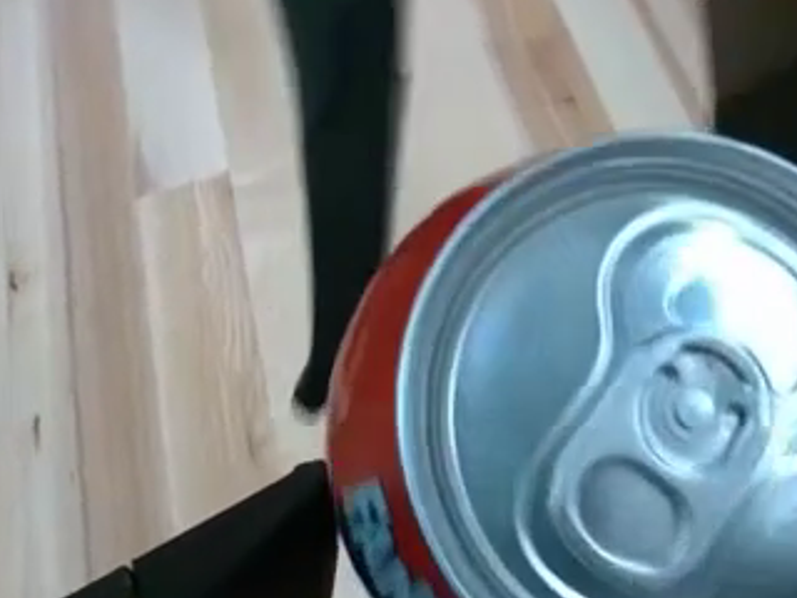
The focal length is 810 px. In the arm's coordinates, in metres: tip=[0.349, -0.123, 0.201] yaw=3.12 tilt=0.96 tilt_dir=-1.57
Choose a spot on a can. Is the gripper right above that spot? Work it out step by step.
Can: at (643, 417)
Where the gripper would land: (595, 502)
Error right in the picture ≈ 0.003 m
Error up in the picture ≈ -0.007 m (as if seen from straight overhead; perspective puts the point's pixel above the landing spot)
Picture right, in the arm's axes = (cos(yaw), sin(yaw)) = (cos(3.12), sin(3.12)) = (-1.000, 0.022)
Picture up, in the arm's axes = (-sin(yaw), cos(yaw)) = (-0.022, -1.000)
Move = error right × picture right + error up × picture up = 0.003 × (-1.000, 0.022) + (-0.007) × (-0.022, -1.000) = (-0.003, 0.007) m
Goal = tip + move = (0.349, -0.123) + (-0.003, 0.007) = (0.346, -0.116) m
Distance to move = √((-0.003)² + 0.007²) = 0.008 m
Lined up (within 0.02 m)? 0.008 < 0.02, so yes
